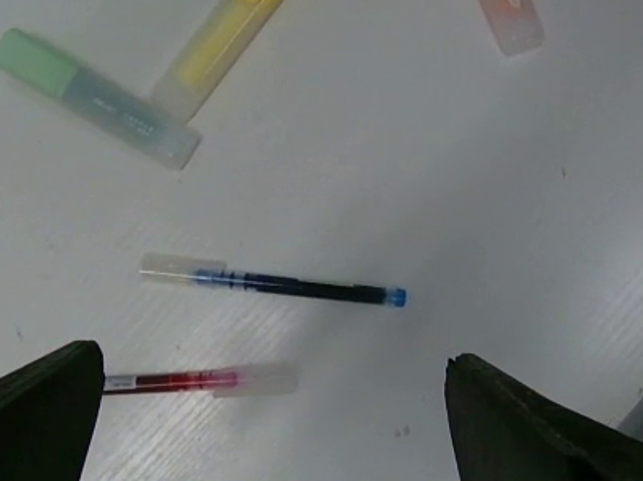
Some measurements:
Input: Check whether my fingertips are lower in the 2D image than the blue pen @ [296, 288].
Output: Yes.
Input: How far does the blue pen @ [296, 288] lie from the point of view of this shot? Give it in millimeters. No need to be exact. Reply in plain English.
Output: I'd say 337mm.
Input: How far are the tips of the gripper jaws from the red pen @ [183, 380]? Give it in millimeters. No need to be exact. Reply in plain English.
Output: 194mm from the fingertips.
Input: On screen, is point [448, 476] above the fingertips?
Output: No.
